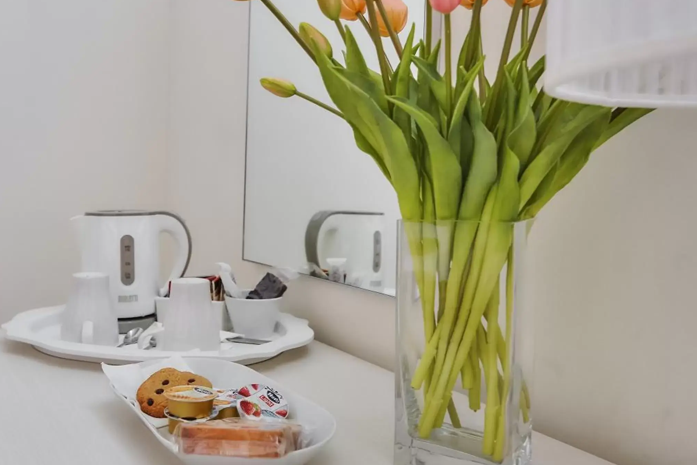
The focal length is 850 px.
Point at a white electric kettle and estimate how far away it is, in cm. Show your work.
Location: (131, 254)
Edge pixels: (89, 211), (167, 289)
Apparent span = √((167 - 89)² + (289 - 211)²) = 110 px
Real span ≈ 15.4 cm
Depth = focal length · real span / apparent span = 850 · 15.4 / 110 = 119.0 cm
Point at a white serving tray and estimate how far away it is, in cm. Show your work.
Location: (53, 345)
Edge pixels: (6, 336), (307, 342)
Apparent span = √((307 - 6)² + (342 - 336)²) = 301 px
Real span ≈ 36.8 cm
Depth = focal length · real span / apparent span = 850 · 36.8 / 301 = 103.9 cm
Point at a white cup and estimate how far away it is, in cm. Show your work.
Location: (189, 317)
Edge pixels: (187, 349), (192, 279)
Apparent span = √((192 - 187)² + (349 - 279)²) = 70 px
Real span ≈ 8.1 cm
Depth = focal length · real span / apparent span = 850 · 8.1 / 70 = 98.4 cm
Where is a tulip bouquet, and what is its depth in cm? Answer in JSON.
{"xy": [449, 123], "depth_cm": 66.7}
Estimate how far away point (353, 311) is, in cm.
106.1
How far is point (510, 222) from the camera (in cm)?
64.9
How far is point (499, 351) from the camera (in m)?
0.657
